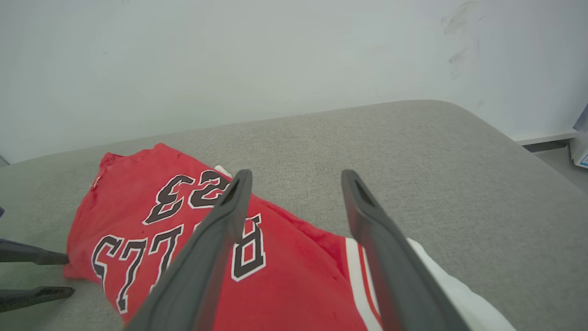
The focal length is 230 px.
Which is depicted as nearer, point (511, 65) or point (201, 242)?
point (201, 242)

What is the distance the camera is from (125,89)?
1.859 ft

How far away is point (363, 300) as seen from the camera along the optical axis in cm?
16.5

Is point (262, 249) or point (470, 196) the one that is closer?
point (262, 249)

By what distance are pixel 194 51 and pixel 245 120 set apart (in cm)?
20.4

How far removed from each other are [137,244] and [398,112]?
0.430 metres

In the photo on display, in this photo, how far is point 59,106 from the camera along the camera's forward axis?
23.01 inches

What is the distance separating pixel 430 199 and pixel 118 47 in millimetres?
694

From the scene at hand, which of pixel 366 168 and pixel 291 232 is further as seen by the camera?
pixel 366 168

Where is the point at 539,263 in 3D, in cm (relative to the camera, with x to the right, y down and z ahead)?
(21.6, 8.7, 18.2)

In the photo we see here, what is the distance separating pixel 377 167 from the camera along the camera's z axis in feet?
0.957

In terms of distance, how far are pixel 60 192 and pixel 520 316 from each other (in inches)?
22.60

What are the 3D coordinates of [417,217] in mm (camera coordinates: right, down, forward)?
(129, 55, 229)

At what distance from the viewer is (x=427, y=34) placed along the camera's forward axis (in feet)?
1.712

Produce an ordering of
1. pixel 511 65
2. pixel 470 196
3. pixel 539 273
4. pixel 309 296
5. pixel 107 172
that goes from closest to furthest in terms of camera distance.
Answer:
pixel 309 296, pixel 539 273, pixel 470 196, pixel 107 172, pixel 511 65

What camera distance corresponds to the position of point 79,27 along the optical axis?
47.9 cm

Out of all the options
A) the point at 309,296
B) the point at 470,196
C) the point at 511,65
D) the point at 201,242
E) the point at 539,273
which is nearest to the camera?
the point at 201,242

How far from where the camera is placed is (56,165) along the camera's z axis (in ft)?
1.394

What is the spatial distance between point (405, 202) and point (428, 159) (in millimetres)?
90

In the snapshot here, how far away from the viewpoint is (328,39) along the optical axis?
0.519 meters

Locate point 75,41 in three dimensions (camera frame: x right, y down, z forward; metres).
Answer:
(-0.510, -0.287, 0.495)

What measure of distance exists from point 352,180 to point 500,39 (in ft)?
2.418

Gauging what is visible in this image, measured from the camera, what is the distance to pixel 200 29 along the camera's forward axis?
49.6 cm
